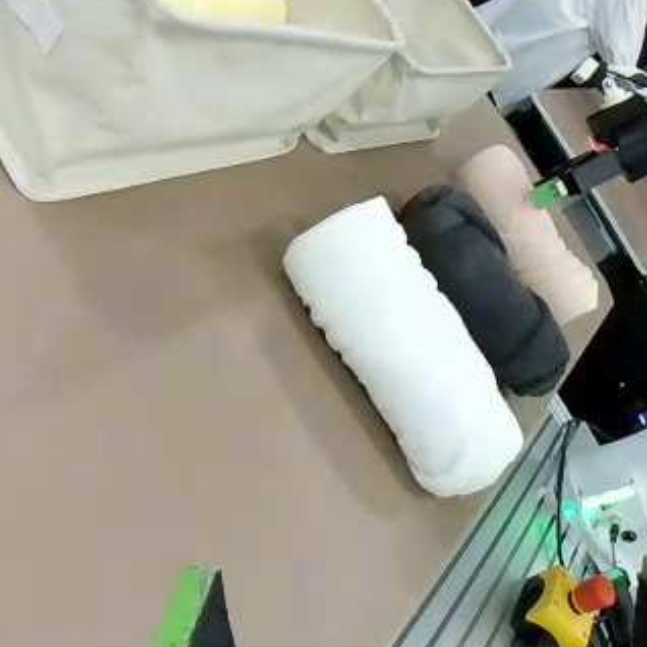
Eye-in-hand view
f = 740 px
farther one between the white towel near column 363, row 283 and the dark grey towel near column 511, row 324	dark grey towel
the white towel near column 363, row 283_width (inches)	3
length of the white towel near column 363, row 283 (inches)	8
